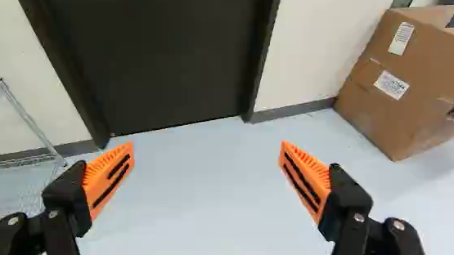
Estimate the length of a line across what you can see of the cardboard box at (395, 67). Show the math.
Real size ≈ 83.4 cm
Opposite edges: (395, 8), (395, 160)
Size in pixels = 160 - 8 = 152 px
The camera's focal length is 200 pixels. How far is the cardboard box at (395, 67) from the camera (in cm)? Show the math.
Distance from the camera = focal length × real size / size in pixels = 200 × 83.4 / 152 = 109.7 cm
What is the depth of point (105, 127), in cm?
113.9
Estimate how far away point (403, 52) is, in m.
0.986
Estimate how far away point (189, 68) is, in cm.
105.6
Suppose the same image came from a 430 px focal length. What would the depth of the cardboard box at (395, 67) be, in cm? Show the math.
Distance from the camera = focal length × real size / size in pixels = 430 × 83.4 / 152 = 235.9 cm
